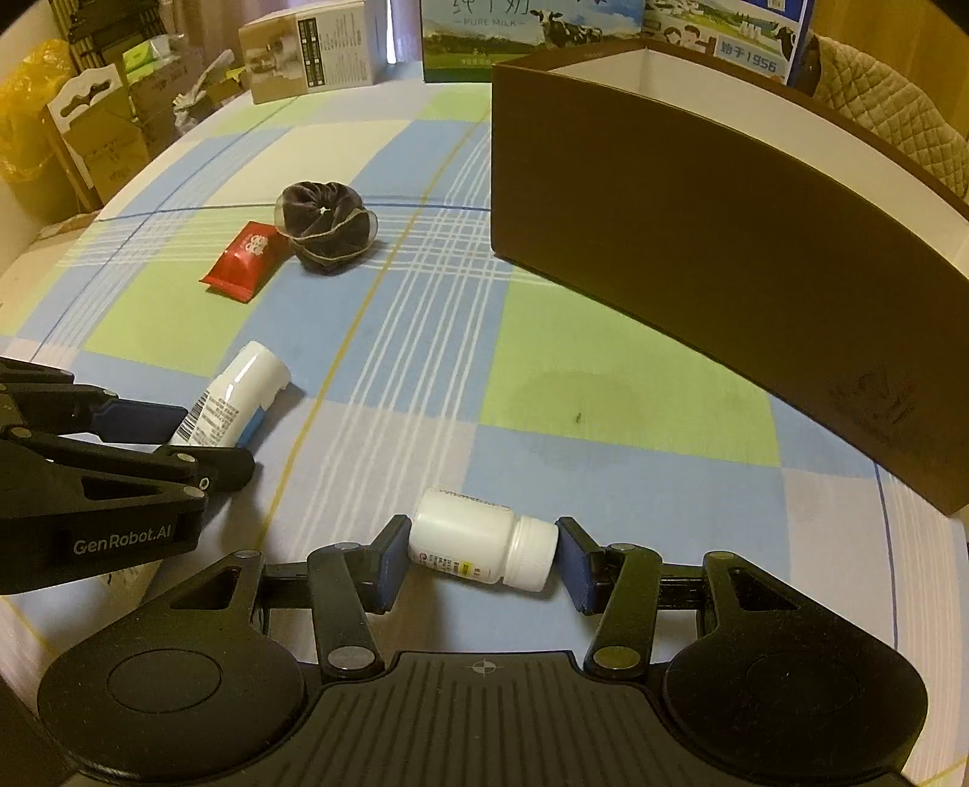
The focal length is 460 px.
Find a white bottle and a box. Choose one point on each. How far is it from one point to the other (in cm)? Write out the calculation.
White bottle: pixel (459, 534), depth ≈ 12.7 cm
Box: pixel (318, 47), depth ≈ 41.4 cm
Offset in the image plane ≈ 56.0 cm
Depth offset = 41.4 − 12.7 = 28.7 cm
Distance = √(offset in the image plane² + depth offset²) = √(56.0² + 28.7²) = 62.9 cm
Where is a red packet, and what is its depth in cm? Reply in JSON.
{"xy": [257, 250], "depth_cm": 24.6}
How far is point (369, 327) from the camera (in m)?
0.231
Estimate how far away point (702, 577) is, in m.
0.085
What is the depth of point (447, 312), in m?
0.236
